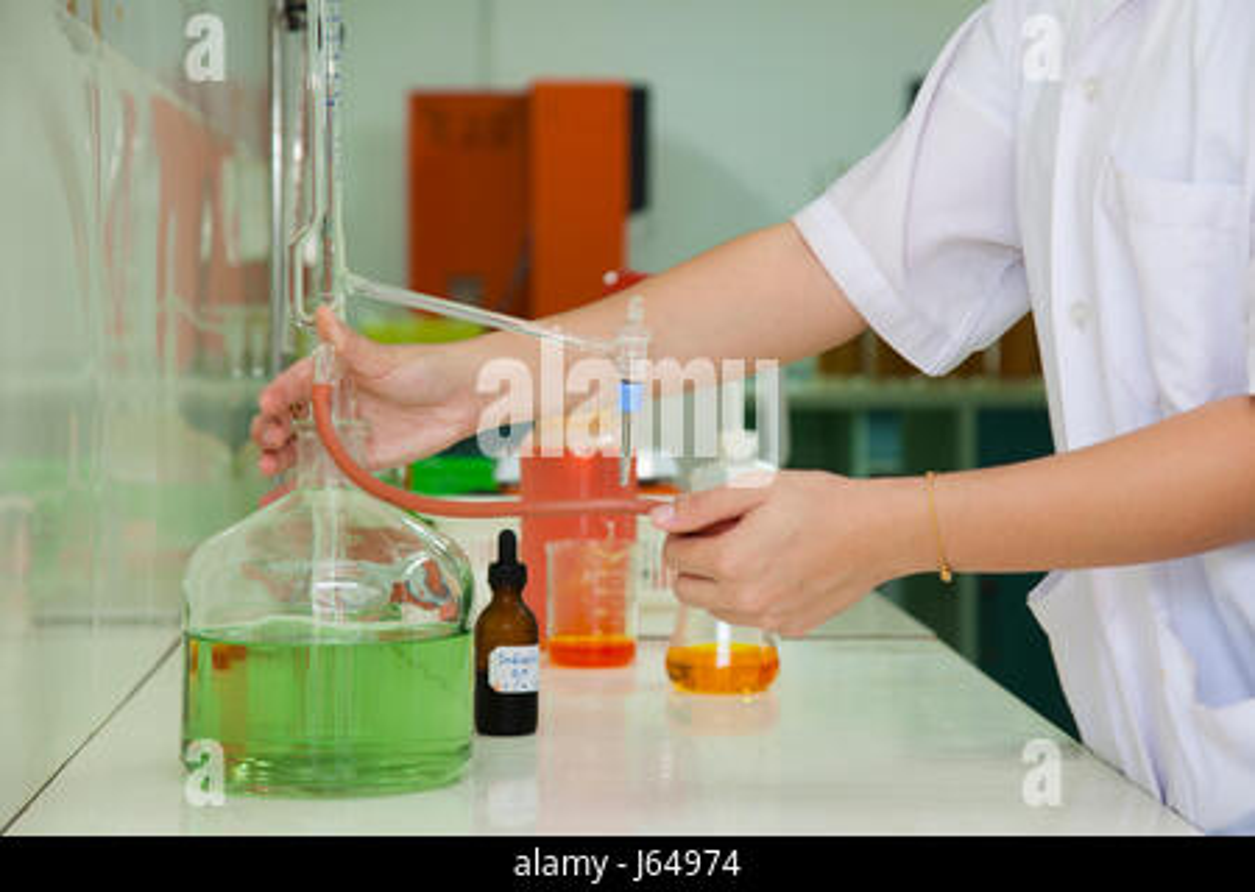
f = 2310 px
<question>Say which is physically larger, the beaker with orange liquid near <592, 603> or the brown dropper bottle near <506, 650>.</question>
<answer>the brown dropper bottle</answer>
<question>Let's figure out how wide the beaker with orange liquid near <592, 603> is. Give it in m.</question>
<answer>0.06 metres</answer>
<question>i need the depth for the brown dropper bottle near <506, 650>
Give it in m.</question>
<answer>1.31 metres</answer>
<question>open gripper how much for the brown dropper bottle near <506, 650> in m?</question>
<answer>0.04 metres</answer>
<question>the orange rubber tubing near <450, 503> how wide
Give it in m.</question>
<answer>0.01 metres</answer>
